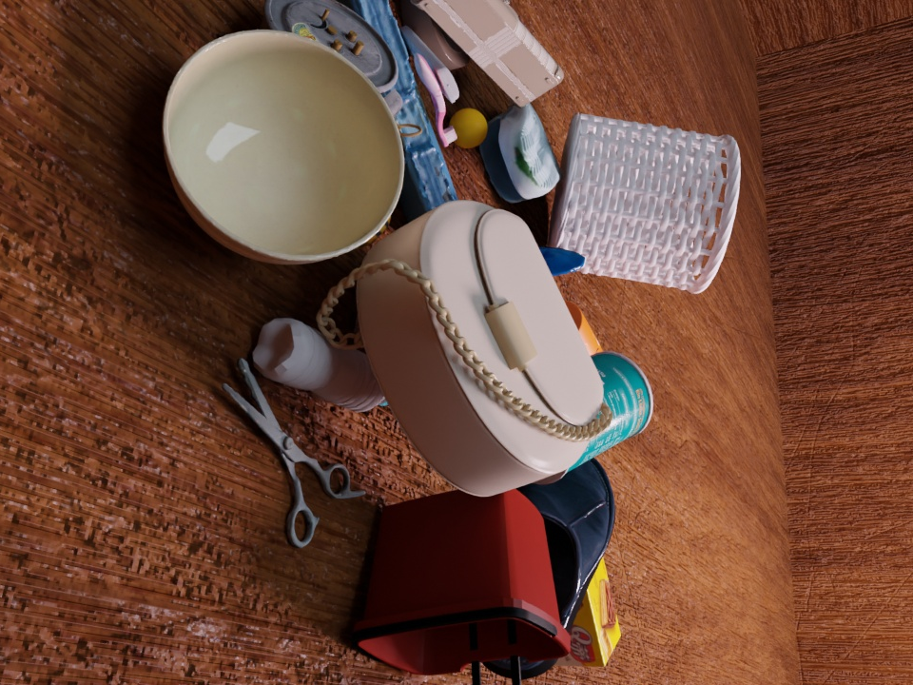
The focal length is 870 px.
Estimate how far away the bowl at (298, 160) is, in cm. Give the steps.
Endpoints: (164, 147), (402, 147)
True size ≈ 15.4 cm
Size in the image = 402 - 164 = 238 px
Distance from the camera = focal length * true size / size in the image = 870 * 15.4 / 238 = 56.3 cm
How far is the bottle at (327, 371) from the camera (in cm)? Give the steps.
Endpoints: (252, 351), (386, 402)
True size ≈ 10.4 cm
Size in the image = sqrt((386 - 252)^2 + (402 - 351)^2) = 143 px
Distance from the camera = focal length * true size / size in the image = 870 * 10.4 / 143 = 63.3 cm
